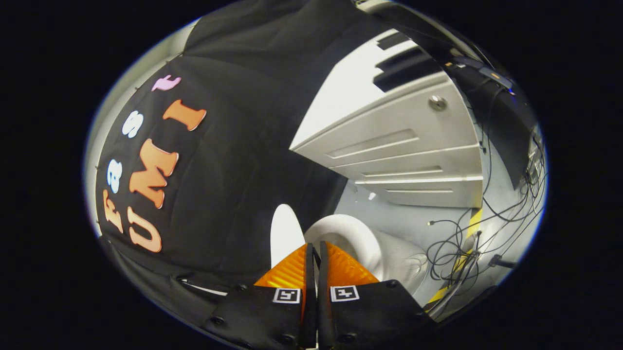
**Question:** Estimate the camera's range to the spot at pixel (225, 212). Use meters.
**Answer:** 0.862 m

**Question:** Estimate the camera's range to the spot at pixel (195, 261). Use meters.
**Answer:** 0.737 m

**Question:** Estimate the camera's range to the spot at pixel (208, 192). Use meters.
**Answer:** 0.804 m

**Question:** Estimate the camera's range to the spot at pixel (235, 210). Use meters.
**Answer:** 0.898 m

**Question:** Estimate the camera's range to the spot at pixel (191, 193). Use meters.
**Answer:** 0.742 m

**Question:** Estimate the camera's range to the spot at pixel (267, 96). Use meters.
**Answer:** 0.930 m

